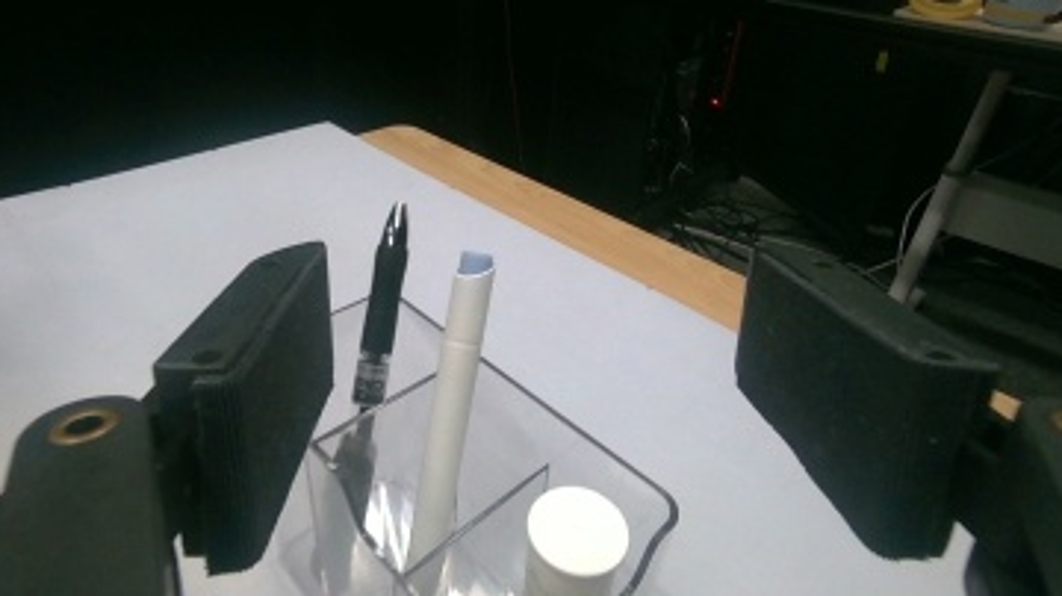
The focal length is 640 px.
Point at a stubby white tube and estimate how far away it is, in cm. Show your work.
Pixel: (576, 538)
Opposite edges: (529, 542), (626, 542)
Span in the image = 626 - 529 = 97 px
Physical span ≈ 2.6 cm
Distance = focal length · physical span / span in the image = 640 · 2.6 / 97 = 17.2 cm
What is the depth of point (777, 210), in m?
2.07
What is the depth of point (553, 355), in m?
0.37
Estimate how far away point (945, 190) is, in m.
1.40
